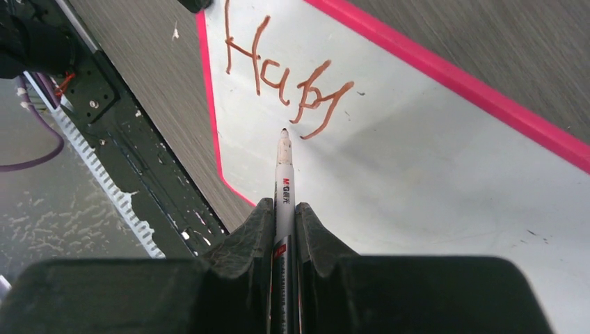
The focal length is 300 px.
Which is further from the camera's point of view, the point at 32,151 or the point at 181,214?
the point at 32,151

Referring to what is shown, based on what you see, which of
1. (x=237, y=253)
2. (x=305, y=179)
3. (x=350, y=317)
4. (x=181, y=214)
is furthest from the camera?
(x=181, y=214)

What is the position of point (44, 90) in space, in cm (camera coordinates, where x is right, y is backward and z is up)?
(-36.4, -44.0, 11.9)

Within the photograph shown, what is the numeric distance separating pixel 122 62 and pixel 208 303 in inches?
17.64

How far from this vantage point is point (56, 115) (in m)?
0.440

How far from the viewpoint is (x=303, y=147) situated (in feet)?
0.633

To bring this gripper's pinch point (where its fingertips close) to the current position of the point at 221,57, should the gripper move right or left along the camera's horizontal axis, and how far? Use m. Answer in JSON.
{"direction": "left", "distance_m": 0.037}

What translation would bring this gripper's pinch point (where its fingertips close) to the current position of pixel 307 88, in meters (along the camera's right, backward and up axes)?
(0.011, -0.001, 0.059)

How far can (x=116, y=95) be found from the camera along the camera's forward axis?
40.5cm

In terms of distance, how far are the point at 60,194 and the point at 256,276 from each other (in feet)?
1.733

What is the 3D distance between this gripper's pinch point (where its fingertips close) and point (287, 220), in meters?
0.021

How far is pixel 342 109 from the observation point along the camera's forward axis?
148mm

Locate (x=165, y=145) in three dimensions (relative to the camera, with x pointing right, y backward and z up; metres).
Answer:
(-0.170, -0.407, 0.034)

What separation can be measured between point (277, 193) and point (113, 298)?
11.1 centimetres

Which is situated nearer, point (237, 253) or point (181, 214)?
point (237, 253)

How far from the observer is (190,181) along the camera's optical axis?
40.7 cm

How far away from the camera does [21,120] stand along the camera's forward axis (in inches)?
18.04

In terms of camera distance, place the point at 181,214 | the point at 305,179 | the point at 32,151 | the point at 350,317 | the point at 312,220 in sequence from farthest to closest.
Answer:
1. the point at 32,151
2. the point at 181,214
3. the point at 305,179
4. the point at 312,220
5. the point at 350,317

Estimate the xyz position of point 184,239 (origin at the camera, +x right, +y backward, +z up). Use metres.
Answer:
(-0.150, -0.422, -0.096)

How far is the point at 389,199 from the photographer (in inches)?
7.05

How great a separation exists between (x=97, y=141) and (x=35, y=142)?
0.121 metres

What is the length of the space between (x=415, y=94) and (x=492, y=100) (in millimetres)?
26

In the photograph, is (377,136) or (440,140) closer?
(440,140)

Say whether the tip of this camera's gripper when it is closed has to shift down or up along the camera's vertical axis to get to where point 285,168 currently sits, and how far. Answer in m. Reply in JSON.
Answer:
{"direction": "up", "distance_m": 0.019}

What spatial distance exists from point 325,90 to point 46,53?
1.308 ft

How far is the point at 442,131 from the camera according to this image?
0.123 meters

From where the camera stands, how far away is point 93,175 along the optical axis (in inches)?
17.37
